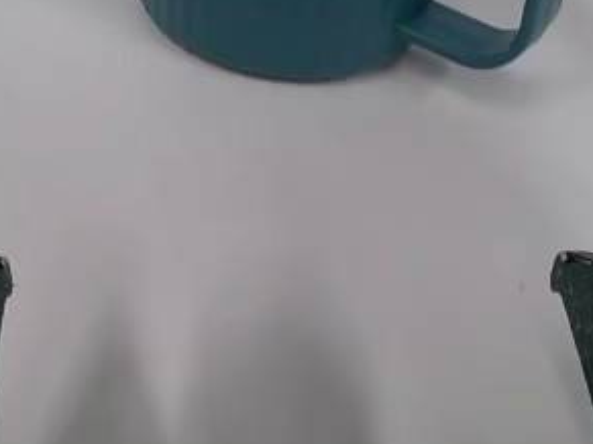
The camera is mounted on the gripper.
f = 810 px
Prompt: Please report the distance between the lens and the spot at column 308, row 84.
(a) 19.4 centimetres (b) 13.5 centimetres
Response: a

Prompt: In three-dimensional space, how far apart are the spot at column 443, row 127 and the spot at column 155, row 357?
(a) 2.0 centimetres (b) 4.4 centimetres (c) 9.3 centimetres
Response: c

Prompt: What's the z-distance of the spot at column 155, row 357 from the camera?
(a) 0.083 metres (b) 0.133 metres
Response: b

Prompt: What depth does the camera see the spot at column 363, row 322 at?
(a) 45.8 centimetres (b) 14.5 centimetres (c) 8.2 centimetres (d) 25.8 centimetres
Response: b

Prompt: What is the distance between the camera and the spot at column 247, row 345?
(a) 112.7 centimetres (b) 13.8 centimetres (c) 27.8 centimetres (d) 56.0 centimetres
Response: b

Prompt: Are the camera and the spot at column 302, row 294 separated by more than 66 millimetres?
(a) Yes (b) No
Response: a

